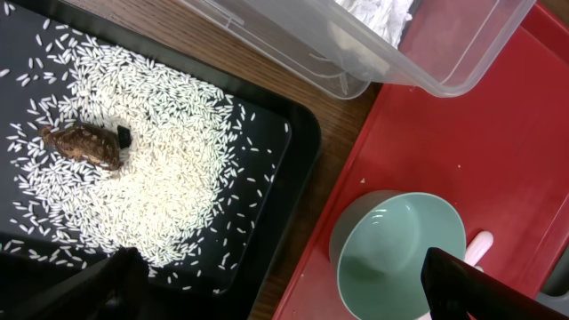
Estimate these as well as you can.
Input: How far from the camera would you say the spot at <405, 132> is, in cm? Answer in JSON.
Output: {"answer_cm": 26.1}
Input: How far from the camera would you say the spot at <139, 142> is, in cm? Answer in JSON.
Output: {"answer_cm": 20.7}
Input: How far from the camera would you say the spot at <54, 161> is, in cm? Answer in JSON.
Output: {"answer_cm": 19.7}
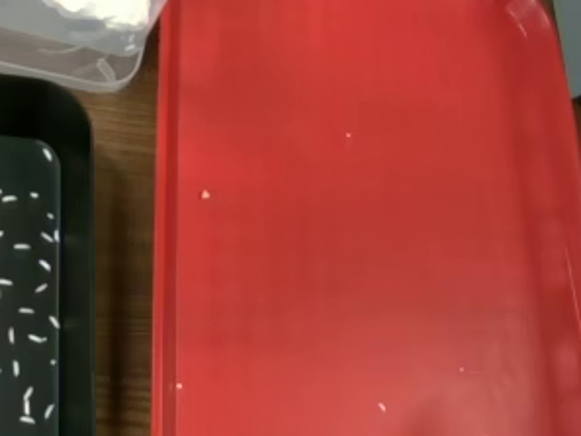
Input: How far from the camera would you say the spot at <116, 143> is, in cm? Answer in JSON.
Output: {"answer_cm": 33.3}
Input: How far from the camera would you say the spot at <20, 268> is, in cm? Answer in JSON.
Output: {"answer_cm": 28.6}
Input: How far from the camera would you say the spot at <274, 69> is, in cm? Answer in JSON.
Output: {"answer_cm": 39.1}
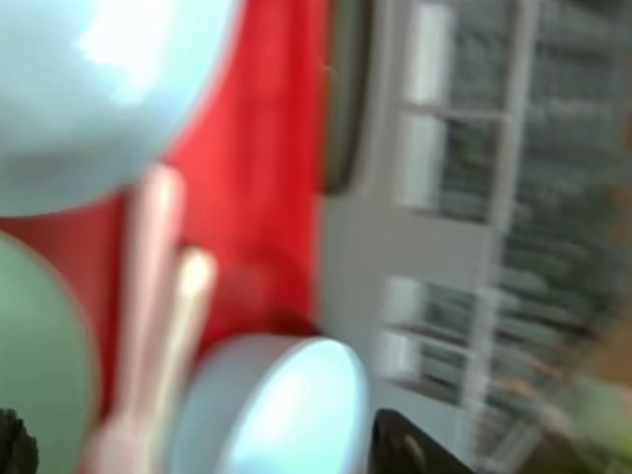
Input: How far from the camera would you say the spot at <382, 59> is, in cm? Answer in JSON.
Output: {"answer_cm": 31.3}
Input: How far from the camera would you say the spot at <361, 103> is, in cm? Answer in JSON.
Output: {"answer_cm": 32.8}
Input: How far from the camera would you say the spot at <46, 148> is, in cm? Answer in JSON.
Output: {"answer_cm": 19.4}
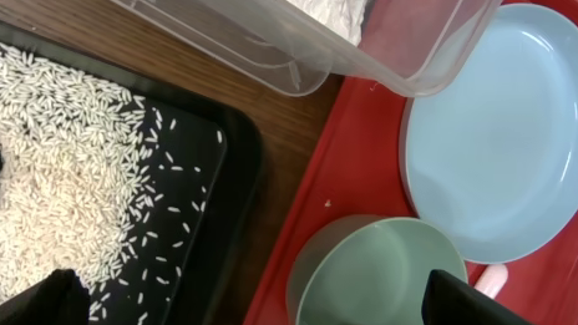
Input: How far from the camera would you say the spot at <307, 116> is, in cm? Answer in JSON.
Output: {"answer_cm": 26.1}
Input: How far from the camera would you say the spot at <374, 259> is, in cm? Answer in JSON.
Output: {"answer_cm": 29.3}
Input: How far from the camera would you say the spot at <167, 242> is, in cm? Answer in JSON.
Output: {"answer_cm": 23.8}
